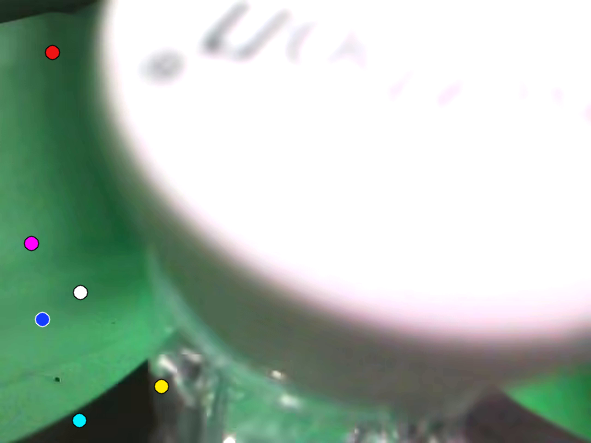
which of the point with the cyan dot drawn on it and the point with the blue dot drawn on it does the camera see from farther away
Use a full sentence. Of the point with the cyan dot drawn on it and the point with the blue dot drawn on it, the more distant from the viewpoint is the point with the blue dot drawn on it.
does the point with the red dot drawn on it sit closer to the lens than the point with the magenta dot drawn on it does no
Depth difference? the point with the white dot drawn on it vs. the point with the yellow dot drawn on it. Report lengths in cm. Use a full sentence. Measured from the camera, the point with the white dot drawn on it sits behind the point with the yellow dot drawn on it by 28.0 centimeters.
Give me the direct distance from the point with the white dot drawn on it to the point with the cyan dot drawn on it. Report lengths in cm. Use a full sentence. The distance of the point with the white dot drawn on it from the point with the cyan dot drawn on it is about 32.3 centimeters.
